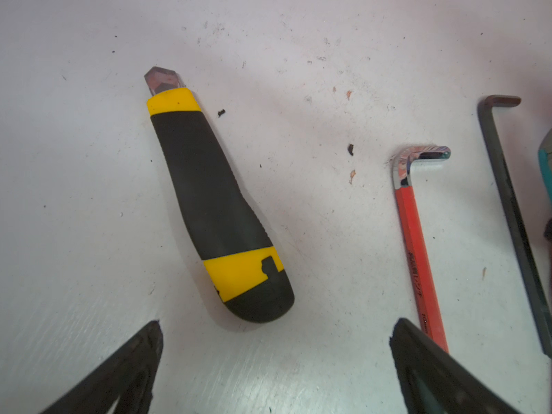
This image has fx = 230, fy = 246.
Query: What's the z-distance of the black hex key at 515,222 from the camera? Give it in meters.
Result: about 0.183m
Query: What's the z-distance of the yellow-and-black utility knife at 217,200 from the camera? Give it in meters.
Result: about 0.130m
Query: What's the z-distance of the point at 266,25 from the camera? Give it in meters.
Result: about 0.181m
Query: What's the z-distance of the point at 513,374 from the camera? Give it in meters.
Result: about 0.163m
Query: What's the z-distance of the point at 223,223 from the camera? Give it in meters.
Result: about 0.128m
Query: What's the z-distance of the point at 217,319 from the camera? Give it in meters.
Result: about 0.134m
